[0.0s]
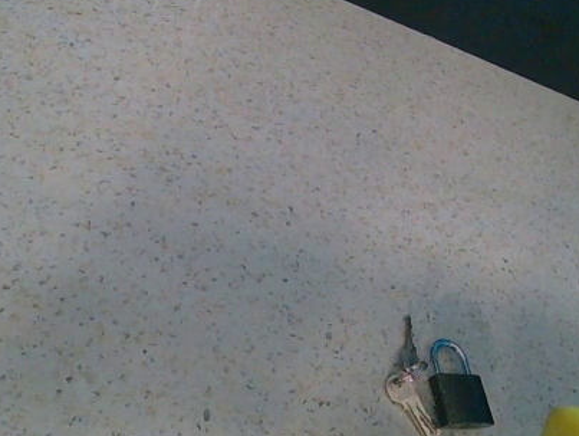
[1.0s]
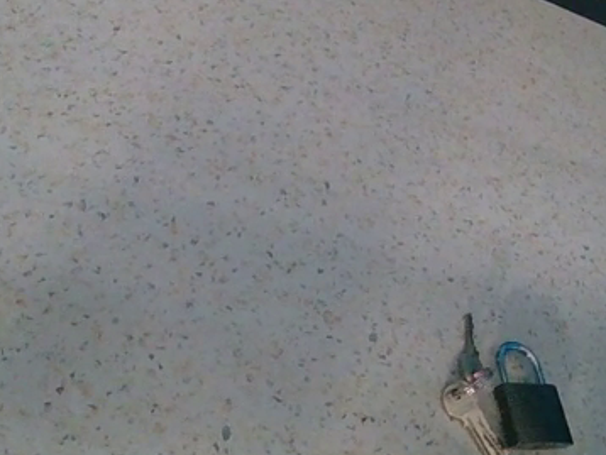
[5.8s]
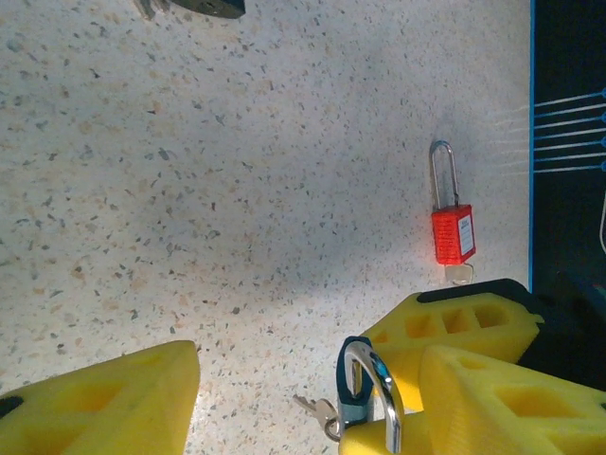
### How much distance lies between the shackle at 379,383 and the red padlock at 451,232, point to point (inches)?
9.5 in.

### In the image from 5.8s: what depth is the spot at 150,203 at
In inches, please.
5.4 in.

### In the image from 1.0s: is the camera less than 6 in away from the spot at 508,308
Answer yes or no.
No.

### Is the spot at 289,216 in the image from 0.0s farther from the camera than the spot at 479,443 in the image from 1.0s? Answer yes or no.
Yes.

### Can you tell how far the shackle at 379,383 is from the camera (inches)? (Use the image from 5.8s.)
3.5 in.

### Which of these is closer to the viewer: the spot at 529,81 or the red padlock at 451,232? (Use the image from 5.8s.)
The red padlock at 451,232.

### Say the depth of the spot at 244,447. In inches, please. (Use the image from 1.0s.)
10.0 in.

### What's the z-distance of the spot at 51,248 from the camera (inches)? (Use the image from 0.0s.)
10.6 in.

